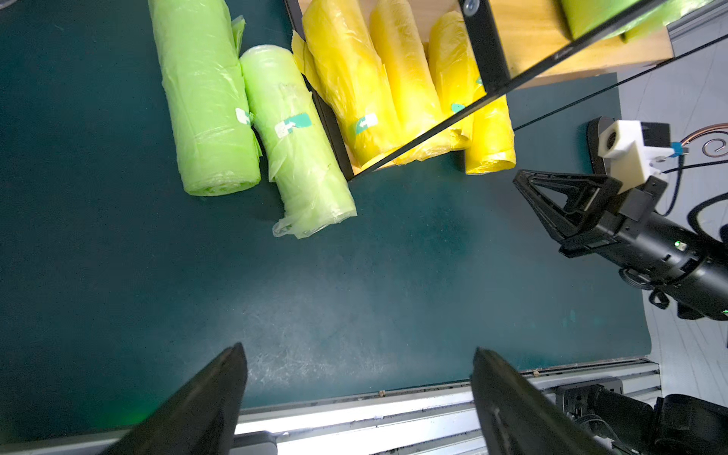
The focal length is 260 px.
### Please state the horizontal and vertical adjustment that aligns the gripper's axis with the yellow roll at pixel (355, 90).
[a] 0in left, 3in up [b] 0in left, 3in down
a

### Lateral shift needed to align the end effector with the label at pixel (299, 120)?
[a] 2in right [b] 2in left
b

### The label at pixel (299, 120) is how far from the camera?
[a] 13in [b] 8in
b

### up or down in the picture so the gripper points at the green roll at pixel (304, 171)
[a] down [b] up
b

### How much does the wrist need to advance for the fingertips to be even with the green roll at pixel (304, 171)?
[a] 5in [b] 3in
a

### In the image seen by the wrist camera, must the arm shift upward or downward to aim at the label at pixel (299, 120)?
[a] up [b] down
a

